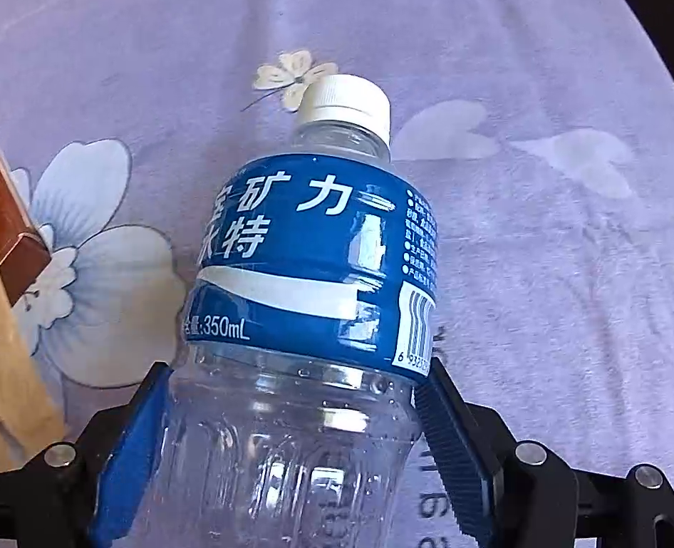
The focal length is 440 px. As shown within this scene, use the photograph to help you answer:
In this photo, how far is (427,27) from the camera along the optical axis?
7.51 inches

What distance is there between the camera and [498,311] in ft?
0.47

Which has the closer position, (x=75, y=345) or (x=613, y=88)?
(x=75, y=345)

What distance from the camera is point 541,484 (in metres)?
0.07

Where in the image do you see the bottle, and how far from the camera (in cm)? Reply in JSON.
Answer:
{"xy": [304, 312], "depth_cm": 9.0}

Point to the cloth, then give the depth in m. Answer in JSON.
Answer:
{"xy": [551, 240], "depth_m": 0.150}

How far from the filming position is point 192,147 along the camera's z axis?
17.7cm

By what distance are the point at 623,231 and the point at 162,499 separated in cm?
18.1

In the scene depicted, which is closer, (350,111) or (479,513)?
(479,513)

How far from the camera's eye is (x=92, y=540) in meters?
0.06

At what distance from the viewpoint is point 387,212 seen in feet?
0.33

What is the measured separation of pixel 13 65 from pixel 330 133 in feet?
0.91

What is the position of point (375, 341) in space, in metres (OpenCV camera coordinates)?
(0.008, 0.014, 0.092)

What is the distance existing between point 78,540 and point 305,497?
0.05 meters

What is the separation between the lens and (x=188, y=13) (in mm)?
213

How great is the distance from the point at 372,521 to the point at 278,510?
26mm

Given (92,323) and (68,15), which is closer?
(92,323)

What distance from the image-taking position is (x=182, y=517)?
85mm

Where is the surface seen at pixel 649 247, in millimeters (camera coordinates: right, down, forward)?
(128, -9, 145)
